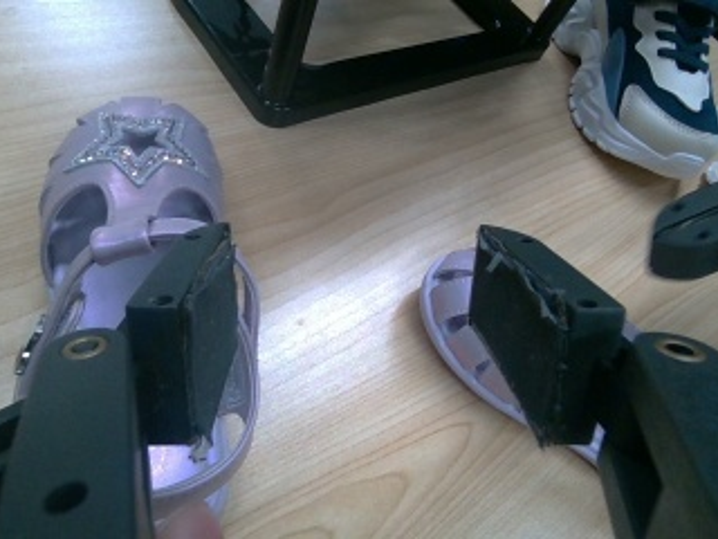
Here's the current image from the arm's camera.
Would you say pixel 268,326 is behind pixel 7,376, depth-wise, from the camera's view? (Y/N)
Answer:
Y
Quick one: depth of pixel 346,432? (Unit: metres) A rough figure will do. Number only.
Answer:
0.19
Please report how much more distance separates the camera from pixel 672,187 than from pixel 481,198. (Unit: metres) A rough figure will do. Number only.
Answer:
0.08
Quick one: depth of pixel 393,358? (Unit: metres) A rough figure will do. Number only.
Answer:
0.22
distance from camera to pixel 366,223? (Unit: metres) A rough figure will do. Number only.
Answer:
0.25
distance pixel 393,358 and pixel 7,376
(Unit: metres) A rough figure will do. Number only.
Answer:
0.15
